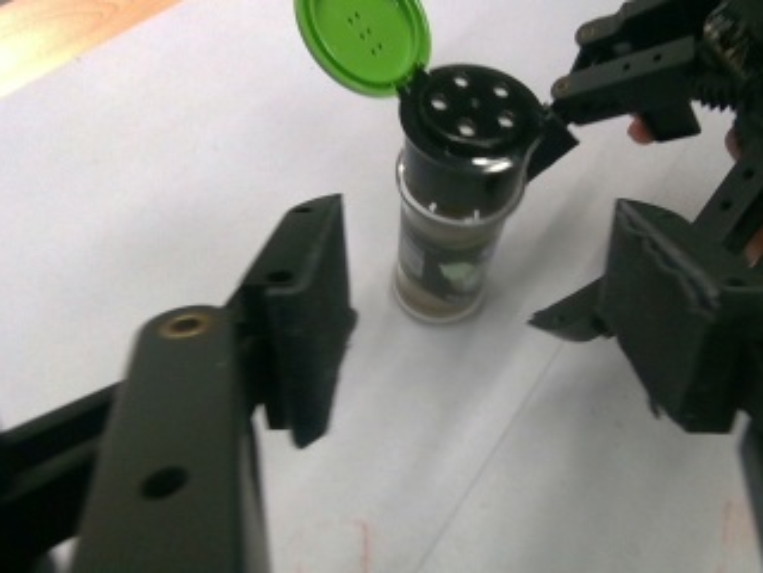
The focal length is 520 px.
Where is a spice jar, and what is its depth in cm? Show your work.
Pixel: (458, 204)
Edges: (399, 189), (521, 198)
Size in the image = sqrt((521 - 399)**2 + (198 - 189)**2) = 122 px
Actual size ~ 3.8 cm
Depth = focal length * actual size / size in the image = 520 * 3.8 / 122 = 16.2 cm
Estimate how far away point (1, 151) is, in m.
0.245
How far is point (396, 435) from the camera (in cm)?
20.1
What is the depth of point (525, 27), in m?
0.332
